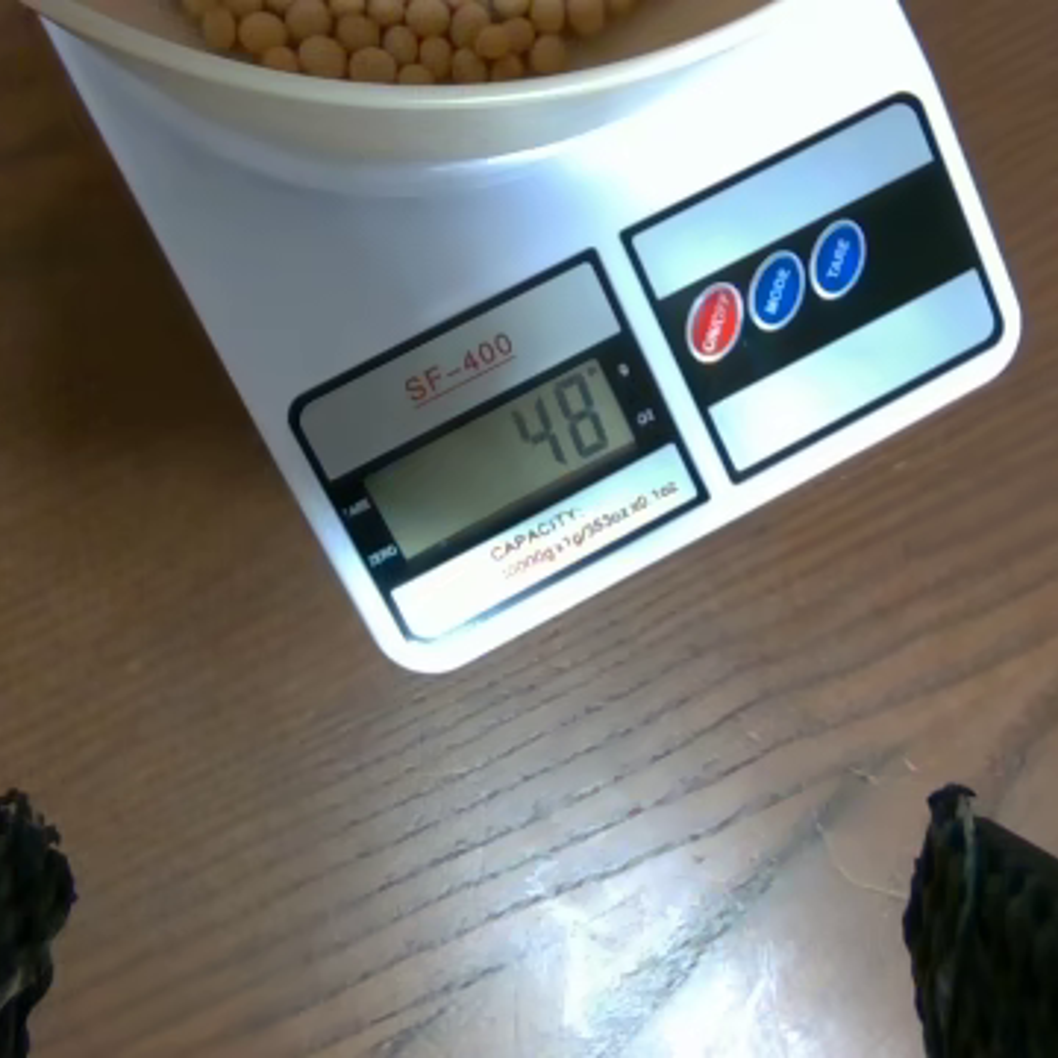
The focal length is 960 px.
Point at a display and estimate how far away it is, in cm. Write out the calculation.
Position in the image: (556, 430)
Edge pixels: (382, 518), (616, 401)
Size in pixels = sqrt((616 - 382)^2 + (518 - 401)^2) = 262 px
Real size ≈ 5.1 cm
Depth = focal length * real size / size in pixels = 960 * 5.1 / 262 = 18.7 cm
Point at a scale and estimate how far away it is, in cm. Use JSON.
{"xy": [562, 351], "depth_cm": 18.8}
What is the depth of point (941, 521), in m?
0.22
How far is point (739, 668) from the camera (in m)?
0.21
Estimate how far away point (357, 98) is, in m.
0.10
